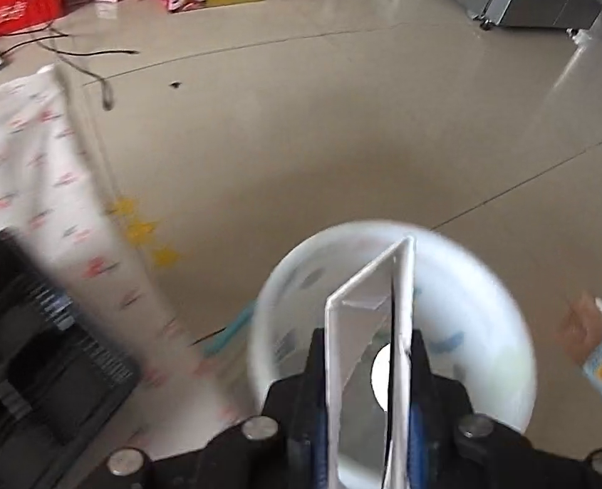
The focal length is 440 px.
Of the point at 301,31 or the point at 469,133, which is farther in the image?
the point at 301,31

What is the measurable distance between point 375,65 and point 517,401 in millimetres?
922

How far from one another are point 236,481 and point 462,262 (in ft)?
0.907

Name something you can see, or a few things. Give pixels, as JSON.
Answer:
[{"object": "flattened white box", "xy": [370, 428]}]

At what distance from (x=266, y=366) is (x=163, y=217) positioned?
0.473 meters

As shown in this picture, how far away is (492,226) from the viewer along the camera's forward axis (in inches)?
29.88

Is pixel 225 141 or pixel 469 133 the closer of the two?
pixel 225 141

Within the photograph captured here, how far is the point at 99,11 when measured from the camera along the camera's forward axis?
945 mm

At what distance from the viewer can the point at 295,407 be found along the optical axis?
0.285ft

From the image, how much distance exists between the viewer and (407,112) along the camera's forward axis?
908 mm

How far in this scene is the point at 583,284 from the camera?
0.722 m

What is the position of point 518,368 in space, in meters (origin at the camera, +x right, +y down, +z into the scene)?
(0.147, 0.087, 0.266)

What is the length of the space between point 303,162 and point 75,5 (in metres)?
0.816

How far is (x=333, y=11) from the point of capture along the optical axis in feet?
3.703

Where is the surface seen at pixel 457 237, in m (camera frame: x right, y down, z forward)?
(0.272, -0.013, 0.729)

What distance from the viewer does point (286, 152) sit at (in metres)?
0.767

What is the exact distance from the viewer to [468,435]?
71 millimetres

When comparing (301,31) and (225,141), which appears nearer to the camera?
(225,141)
